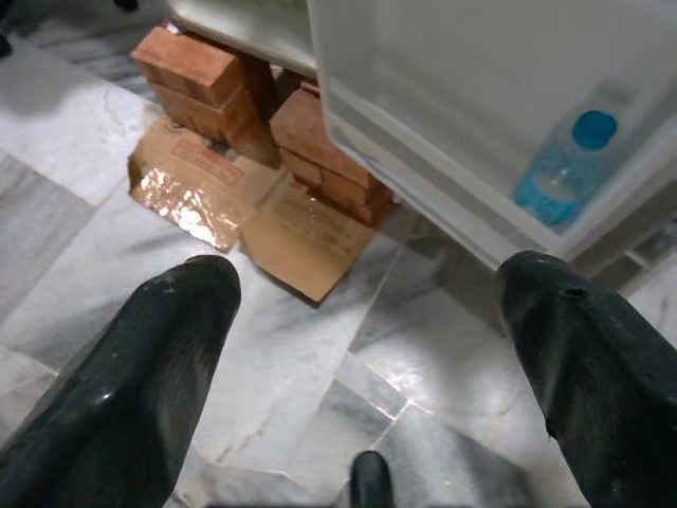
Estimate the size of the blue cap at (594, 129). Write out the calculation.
True span ≈ 2.8 cm
Edge pixels: (578, 118), (608, 139)
Span in the image = sqrt((608 - 578)^2 + (139 - 118)^2) = 37 px
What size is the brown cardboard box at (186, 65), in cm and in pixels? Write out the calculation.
True span ≈ 21.9 cm
Edge pixels: (137, 45), (240, 87)
Span in the image = sqrt((240 - 137)^2 + (87 - 45)^2) = 111 px
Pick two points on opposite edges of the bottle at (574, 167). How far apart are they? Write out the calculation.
True span ≈ 5.9 cm
Edge pixels: (545, 145), (600, 186)
Span in the image = sqrt((600 - 545)^2 + (186 - 145)^2) = 69 px
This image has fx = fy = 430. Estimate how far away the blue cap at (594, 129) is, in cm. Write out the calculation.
Distance from the camera = focal length * true span / span in the image = 430 * 2.8 / 37 = 32.5 cm
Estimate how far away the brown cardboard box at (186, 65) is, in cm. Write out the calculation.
Distance from the camera = focal length * true span / span in the image = 430 * 21.9 / 111 = 84.8 cm
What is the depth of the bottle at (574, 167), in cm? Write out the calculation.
Distance from the camera = focal length * true span / span in the image = 430 * 5.9 / 69 = 36.8 cm
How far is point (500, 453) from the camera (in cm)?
69.9
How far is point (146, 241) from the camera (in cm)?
90.0
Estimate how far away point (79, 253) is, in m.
0.905
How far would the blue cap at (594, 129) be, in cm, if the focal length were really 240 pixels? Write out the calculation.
Distance from the camera = focal length * true span / span in the image = 240 * 2.8 / 37 = 18.2 cm
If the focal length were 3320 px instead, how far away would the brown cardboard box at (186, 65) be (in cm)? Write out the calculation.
Distance from the camera = focal length * true span / span in the image = 3320 * 21.9 / 111 = 655.0 cm
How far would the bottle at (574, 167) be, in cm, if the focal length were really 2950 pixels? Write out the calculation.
Distance from the camera = focal length * true span / span in the image = 2950 * 5.9 / 69 = 252.2 cm
